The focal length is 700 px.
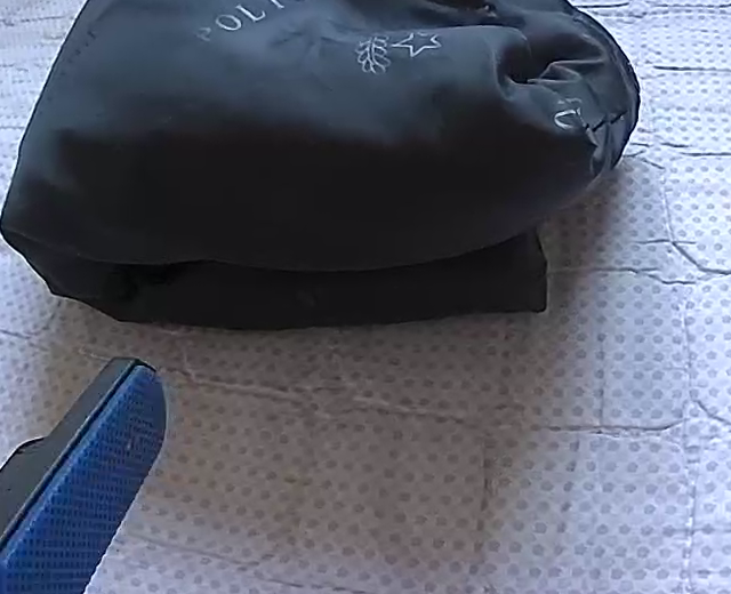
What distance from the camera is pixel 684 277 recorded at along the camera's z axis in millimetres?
305

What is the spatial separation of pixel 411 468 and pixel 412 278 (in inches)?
3.20

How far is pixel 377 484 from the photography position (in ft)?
0.943

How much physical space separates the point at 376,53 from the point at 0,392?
27.3 cm

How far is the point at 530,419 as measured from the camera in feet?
0.946

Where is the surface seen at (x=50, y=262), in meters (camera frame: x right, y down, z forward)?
(-0.151, -0.011, 0.315)

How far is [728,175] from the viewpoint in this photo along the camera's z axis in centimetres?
32.9

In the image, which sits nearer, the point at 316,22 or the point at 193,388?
the point at 316,22

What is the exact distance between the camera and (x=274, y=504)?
0.957 ft

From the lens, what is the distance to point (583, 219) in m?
0.334

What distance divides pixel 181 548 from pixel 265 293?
121 millimetres

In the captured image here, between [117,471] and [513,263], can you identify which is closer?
[117,471]

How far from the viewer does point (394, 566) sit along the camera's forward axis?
269 mm

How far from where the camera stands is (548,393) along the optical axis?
0.293 meters

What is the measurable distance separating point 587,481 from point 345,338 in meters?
0.126

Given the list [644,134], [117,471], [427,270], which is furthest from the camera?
[644,134]

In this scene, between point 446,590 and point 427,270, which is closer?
point 446,590

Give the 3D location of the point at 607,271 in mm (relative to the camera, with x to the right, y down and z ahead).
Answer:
(112, -10, 316)

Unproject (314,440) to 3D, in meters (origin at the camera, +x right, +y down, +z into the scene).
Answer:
(-0.023, 0.063, 0.303)

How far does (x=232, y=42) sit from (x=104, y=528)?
190 mm

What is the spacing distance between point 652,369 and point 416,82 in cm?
16.6

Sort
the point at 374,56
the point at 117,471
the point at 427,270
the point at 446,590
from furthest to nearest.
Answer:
the point at 427,270, the point at 446,590, the point at 374,56, the point at 117,471

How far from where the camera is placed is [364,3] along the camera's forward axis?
0.248m
